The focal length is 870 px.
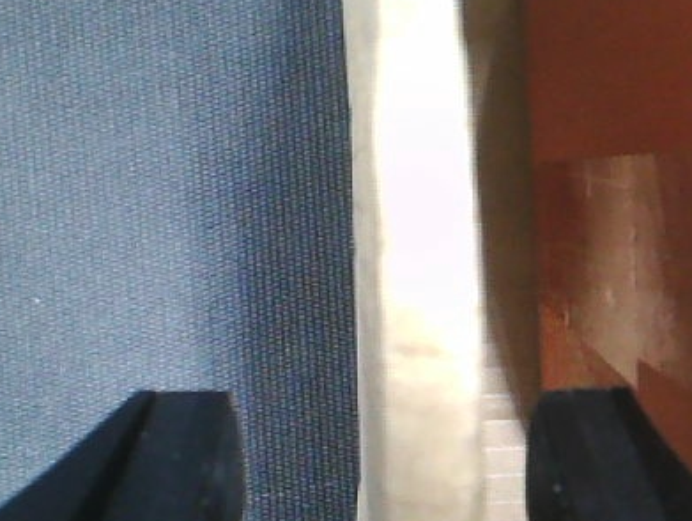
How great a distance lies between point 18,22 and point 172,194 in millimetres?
69

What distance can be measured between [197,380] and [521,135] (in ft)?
0.400

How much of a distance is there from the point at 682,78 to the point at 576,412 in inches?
2.80

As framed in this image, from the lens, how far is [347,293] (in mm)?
268

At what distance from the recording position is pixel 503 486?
25.2cm

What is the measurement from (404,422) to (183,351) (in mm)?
190

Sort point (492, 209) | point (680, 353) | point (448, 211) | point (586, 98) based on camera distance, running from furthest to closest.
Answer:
1. point (492, 209)
2. point (586, 98)
3. point (680, 353)
4. point (448, 211)

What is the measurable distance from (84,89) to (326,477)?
139 millimetres

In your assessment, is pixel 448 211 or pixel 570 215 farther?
pixel 570 215

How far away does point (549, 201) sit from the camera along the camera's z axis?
0.244m

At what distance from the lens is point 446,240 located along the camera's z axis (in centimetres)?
8.3

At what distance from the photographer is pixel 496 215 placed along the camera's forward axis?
256 millimetres

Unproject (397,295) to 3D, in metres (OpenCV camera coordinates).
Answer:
(0.005, 0.003, 0.086)

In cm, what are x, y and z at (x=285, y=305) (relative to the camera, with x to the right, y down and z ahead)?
(-1.8, 1.4, 26.9)

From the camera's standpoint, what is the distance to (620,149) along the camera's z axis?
180 millimetres

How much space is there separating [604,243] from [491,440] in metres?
0.082

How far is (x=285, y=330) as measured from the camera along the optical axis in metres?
0.270

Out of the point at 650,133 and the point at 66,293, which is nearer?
the point at 650,133

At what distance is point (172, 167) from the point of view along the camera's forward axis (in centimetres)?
26.5

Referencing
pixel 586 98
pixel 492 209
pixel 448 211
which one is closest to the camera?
pixel 448 211

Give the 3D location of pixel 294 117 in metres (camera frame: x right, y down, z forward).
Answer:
(-0.016, -0.043, 0.263)

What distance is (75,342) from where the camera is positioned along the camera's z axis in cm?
27.0
